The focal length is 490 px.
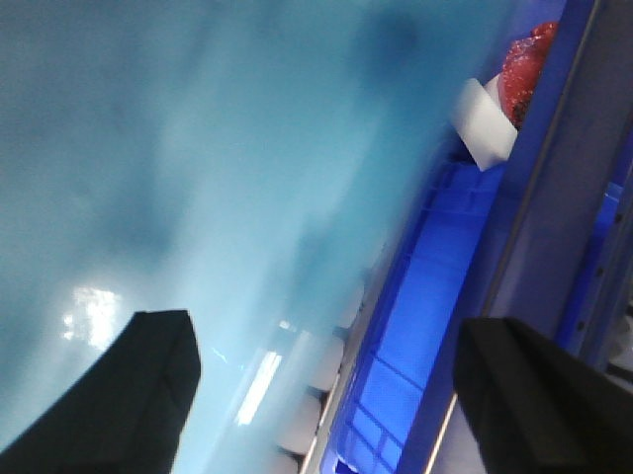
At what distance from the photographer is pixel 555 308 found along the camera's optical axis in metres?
0.245

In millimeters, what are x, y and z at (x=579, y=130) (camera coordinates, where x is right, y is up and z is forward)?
(132, 45, 249)

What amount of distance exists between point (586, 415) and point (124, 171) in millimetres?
209

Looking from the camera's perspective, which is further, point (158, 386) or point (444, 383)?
point (444, 383)

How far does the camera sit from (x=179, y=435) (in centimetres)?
10.7

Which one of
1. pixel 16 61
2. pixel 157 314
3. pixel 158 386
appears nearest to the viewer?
pixel 158 386

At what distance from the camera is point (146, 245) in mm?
233

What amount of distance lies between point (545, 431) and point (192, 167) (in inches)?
7.64

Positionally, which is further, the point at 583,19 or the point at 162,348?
the point at 583,19

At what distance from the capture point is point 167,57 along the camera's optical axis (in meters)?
0.234

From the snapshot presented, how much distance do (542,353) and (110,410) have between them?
8.0 cm

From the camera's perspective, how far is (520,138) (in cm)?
25.9

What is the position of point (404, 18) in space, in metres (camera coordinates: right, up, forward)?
(0.045, 0.105, 0.254)

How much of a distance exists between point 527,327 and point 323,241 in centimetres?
15.8

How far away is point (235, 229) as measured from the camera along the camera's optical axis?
0.241 meters

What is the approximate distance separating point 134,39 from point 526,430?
0.227 m

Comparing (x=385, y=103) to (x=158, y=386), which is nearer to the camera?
(x=158, y=386)

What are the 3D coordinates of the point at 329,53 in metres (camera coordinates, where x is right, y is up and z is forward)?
(0.007, 0.083, 0.243)

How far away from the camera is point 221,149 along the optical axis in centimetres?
23.8

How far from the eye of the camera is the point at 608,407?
7.6 centimetres

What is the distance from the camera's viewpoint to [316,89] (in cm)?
24.3

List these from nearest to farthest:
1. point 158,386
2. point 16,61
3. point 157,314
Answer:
point 158,386 < point 157,314 < point 16,61

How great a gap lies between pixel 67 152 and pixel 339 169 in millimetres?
129
